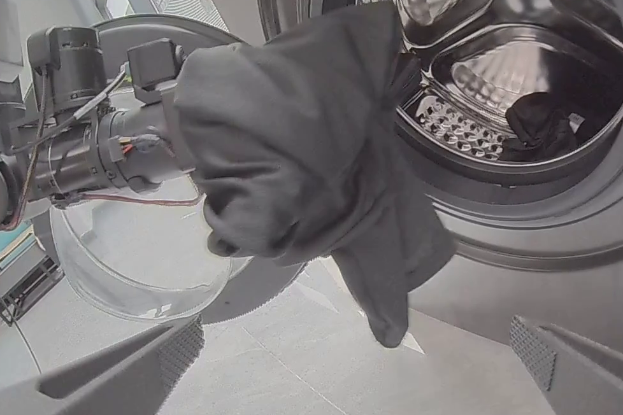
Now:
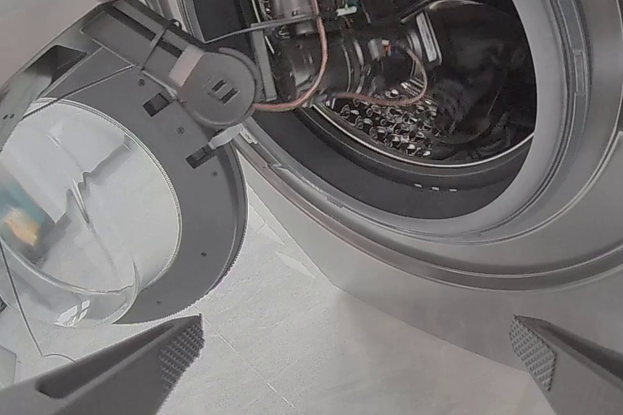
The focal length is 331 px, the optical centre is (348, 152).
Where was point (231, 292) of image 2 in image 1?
[276, 307]
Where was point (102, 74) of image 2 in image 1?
hidden
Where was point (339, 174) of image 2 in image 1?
[427, 174]
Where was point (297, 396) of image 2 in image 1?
[353, 406]
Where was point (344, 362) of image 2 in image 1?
[402, 371]
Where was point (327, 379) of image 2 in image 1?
[384, 388]
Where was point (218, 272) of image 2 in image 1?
[293, 272]
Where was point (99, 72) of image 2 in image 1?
hidden
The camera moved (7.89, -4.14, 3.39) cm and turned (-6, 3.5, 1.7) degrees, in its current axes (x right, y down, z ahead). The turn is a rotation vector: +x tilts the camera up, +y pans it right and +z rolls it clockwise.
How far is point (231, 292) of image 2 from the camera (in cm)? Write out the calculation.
In image 1: (276, 307)
Lens distortion: too large to triangulate
Estimated depth ≈ 78.4 cm
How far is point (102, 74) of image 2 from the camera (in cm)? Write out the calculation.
In image 1: hidden, so can't triangulate
Estimated depth ≈ 29.3 cm
